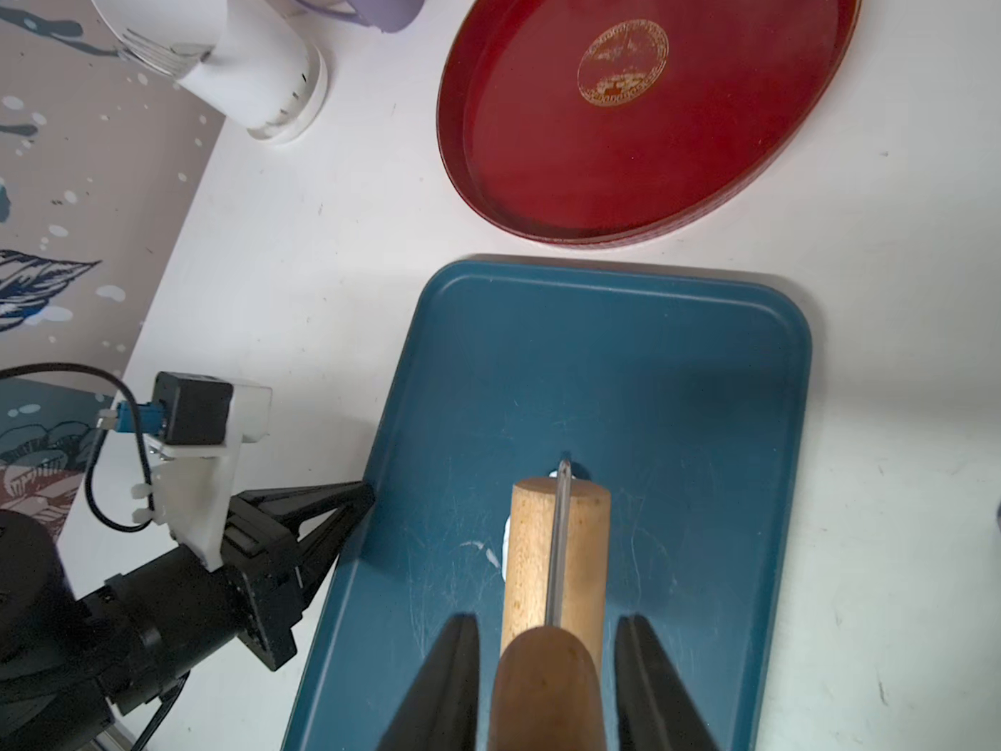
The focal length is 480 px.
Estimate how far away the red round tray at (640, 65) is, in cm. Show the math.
Actual size ≈ 28.8 cm
Edges: (440, 93), (820, 93)
Size in the image = 820 - 440 = 380 px
Distance from the camera = focal length × actual size / size in the image = 480 × 28.8 / 380 = 36.4 cm
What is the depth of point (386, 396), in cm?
37.5
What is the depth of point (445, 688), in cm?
7.2
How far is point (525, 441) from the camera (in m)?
0.310
